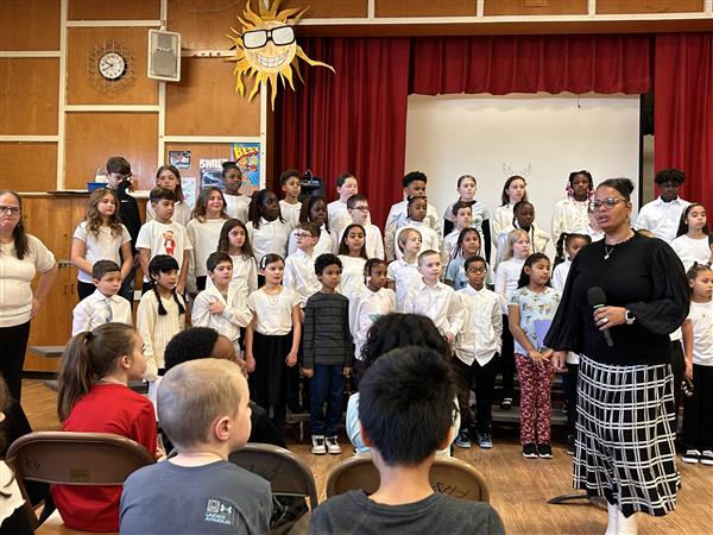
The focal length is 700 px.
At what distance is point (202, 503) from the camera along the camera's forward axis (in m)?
1.29

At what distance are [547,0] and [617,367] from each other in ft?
16.2

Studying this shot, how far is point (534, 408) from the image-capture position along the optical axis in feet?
14.8

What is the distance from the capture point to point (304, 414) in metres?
4.85

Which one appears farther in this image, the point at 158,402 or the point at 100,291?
the point at 100,291

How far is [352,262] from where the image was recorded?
4922mm

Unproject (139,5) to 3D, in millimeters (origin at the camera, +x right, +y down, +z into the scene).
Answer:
(-2156, -2605, 6953)

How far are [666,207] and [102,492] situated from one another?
5.30 metres

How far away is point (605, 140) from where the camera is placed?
725 centimetres

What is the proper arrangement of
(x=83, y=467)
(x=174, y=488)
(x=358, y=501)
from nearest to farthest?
(x=358, y=501), (x=174, y=488), (x=83, y=467)

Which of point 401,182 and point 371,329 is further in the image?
point 401,182

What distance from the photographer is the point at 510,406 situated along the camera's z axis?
16.5 feet

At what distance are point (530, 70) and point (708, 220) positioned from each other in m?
2.27

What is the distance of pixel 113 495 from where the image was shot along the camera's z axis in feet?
6.21

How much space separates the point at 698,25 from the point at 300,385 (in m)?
5.13

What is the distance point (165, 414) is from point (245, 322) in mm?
3100

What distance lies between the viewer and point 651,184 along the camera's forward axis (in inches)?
284

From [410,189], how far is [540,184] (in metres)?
2.02

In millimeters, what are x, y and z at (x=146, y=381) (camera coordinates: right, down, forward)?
(-1330, 720, 4434)

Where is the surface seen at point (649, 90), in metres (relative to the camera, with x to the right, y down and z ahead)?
(2.93, -1.77, 7.00)

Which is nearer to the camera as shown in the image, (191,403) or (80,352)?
(191,403)

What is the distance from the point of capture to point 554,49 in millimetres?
7043

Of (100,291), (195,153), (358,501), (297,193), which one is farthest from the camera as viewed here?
(195,153)
